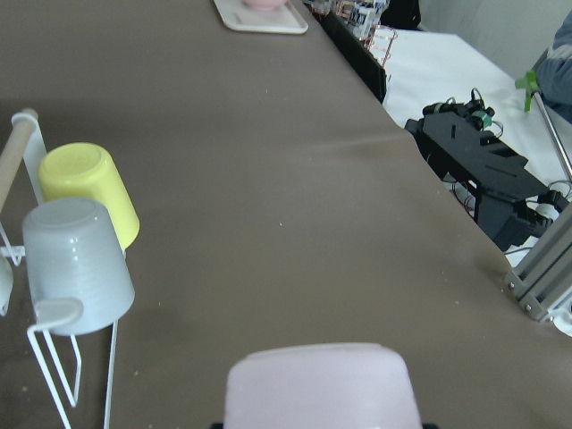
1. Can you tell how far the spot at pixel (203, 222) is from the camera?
The spot at pixel (203, 222) sits 20.8 inches from the camera.
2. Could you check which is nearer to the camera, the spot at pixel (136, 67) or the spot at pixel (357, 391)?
In this photo, of the spot at pixel (136, 67) and the spot at pixel (357, 391), the one closer to the camera is the spot at pixel (357, 391).
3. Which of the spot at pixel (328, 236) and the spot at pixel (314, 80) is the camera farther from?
Of the spot at pixel (328, 236) and the spot at pixel (314, 80), the camera is farther from the spot at pixel (314, 80).
